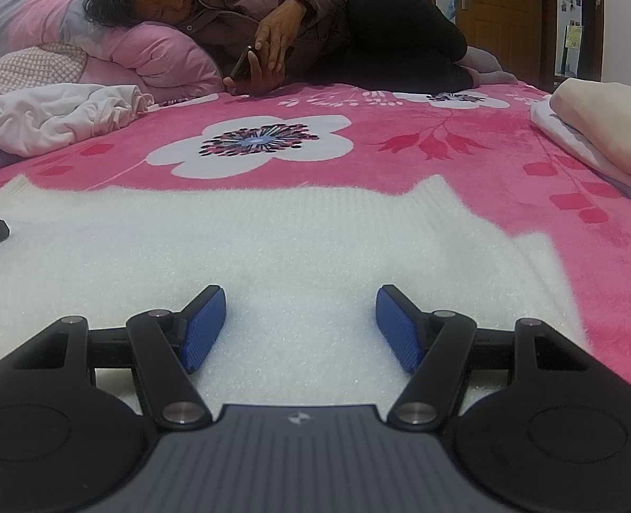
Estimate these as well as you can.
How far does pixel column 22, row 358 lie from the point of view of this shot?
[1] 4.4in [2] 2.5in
2
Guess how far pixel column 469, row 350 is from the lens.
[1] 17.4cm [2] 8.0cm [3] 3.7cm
2
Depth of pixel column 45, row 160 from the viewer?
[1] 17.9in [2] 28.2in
1
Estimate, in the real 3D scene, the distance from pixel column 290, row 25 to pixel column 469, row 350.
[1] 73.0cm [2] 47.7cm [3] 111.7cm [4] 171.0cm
1
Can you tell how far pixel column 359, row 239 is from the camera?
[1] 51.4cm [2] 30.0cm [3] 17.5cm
3
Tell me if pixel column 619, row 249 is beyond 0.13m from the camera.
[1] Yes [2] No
1
